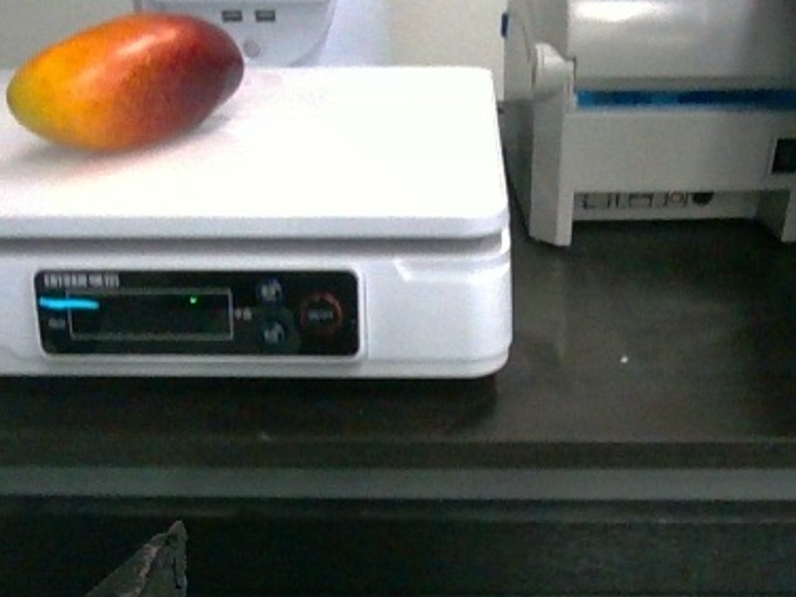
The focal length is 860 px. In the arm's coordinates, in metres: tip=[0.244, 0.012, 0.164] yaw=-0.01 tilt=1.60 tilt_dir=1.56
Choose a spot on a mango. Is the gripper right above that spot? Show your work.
Mango: pixel (128, 79)
Spot straight below the gripper: below the picture
Gap right in the picture ≈ -0.154 m
Gap up in the picture ≈ 0.313 m
Picture right, in the arm's axes = (cos(yaw), sin(yaw)) = (cos(-0.01), sin(-0.01)) = (1.000, -0.010)
Picture up, in the arm's axes = (-sin(yaw), cos(yaw)) = (0.010, 1.000)
Move = gap right × picture right + gap up × picture up = -0.154 × (1.000, -0.010) + 0.313 × (0.010, 1.000) = (-0.151, 0.315) m
Target = tip + move = (0.244, 0.012) + (-0.151, 0.315) = (0.093, 0.327) m
Length of the move = √((-0.151)² + 0.315²) = 0.349 m
Lined up (within 0.02 m)? 0.349 ≥ 0.02, so no
